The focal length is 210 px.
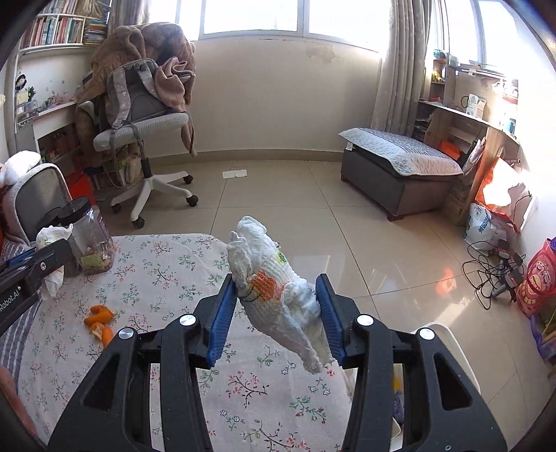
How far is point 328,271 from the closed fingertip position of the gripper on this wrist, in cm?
66.8

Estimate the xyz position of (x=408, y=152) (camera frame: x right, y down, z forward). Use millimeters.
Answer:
(626, -361, 848)

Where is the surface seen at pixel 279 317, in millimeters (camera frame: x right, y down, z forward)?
(1, 47, 104)

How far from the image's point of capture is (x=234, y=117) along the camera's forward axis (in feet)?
4.91

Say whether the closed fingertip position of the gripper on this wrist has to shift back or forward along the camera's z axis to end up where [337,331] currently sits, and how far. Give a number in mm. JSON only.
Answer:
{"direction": "back", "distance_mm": 52}

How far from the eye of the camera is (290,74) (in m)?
1.32

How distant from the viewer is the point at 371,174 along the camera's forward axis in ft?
3.61

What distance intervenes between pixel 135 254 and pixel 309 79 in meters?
1.62

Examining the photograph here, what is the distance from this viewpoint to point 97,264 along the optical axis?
1.159 feet

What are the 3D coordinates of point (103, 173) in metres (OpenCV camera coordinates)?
(-1.365, -0.418, 1.218)

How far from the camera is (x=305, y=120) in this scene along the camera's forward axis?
154.9 centimetres

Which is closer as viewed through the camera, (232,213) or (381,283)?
(381,283)

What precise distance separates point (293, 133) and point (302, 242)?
1096 mm

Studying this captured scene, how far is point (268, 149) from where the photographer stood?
5.449 ft

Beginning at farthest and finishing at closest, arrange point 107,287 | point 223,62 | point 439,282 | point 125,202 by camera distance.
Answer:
point 223,62, point 125,202, point 439,282, point 107,287

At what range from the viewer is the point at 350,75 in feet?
4.32

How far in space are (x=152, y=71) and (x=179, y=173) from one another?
2.255 ft

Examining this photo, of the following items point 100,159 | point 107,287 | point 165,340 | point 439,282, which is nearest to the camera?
point 165,340

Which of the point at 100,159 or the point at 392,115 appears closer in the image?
the point at 100,159

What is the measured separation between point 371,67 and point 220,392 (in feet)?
6.62

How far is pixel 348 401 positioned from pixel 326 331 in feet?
0.74

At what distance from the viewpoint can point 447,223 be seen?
104.7 centimetres

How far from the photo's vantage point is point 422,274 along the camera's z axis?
72.7 centimetres

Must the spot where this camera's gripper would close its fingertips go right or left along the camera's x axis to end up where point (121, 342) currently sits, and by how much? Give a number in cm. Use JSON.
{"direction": "left", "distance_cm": 6.0}

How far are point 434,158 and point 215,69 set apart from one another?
1.58m

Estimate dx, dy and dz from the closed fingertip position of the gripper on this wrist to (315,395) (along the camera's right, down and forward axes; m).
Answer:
(0.047, 0.179, 0.081)

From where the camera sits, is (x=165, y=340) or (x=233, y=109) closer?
(x=165, y=340)
